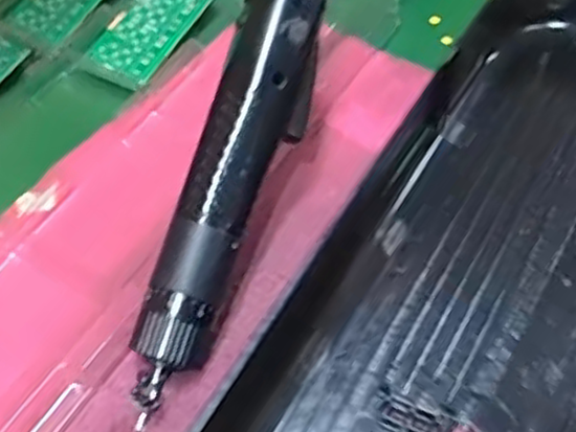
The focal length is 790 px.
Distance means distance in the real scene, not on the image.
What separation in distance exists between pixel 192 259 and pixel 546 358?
0.532 feet

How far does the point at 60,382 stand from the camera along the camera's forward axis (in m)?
0.350

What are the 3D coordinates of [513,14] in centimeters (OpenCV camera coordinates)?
(12.9, -11.6, 45.7)

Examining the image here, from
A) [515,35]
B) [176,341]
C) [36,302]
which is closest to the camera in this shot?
[176,341]

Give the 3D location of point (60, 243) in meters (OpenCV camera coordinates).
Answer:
(-0.116, 0.014, 0.398)

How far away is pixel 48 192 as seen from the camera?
1.371ft

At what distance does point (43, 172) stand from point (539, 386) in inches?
11.08

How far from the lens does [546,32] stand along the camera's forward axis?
0.463 m

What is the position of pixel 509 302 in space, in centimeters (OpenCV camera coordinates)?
(10.3, 4.1, 36.8)

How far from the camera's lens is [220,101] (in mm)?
363

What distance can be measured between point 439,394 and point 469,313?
4.5cm

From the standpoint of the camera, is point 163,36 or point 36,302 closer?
point 36,302

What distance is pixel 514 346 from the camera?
35.4cm

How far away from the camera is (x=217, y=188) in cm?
34.9

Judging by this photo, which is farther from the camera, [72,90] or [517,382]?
[72,90]

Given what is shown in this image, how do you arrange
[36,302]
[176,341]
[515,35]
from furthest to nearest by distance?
1. [515,35]
2. [36,302]
3. [176,341]

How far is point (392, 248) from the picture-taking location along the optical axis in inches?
15.27

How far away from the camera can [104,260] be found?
0.389 m

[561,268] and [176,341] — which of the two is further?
[561,268]

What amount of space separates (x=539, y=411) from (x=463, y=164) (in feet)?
0.467

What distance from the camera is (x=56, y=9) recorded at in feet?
1.696

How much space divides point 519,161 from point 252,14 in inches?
6.51

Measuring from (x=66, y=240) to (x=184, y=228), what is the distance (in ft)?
0.276
